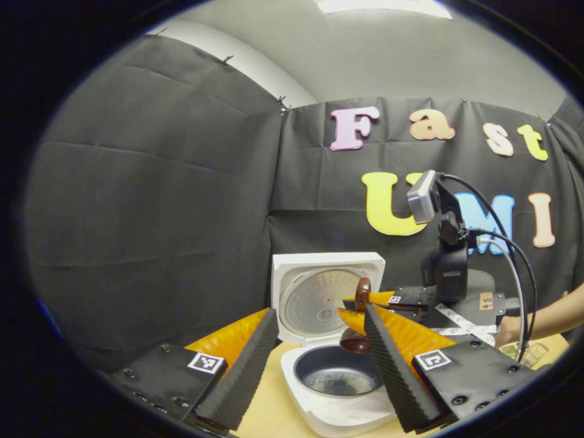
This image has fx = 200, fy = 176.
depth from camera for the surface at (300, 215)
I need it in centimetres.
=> 105.4 centimetres, roughly.
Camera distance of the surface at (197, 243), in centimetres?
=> Close to 73.3 centimetres.
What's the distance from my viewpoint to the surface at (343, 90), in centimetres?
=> It's about 198.3 centimetres away.
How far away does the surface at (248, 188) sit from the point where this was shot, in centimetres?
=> Looks like 97.5 centimetres.
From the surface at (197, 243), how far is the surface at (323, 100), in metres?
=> That's roughly 2.628 metres.
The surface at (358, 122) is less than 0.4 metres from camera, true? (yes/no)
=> No
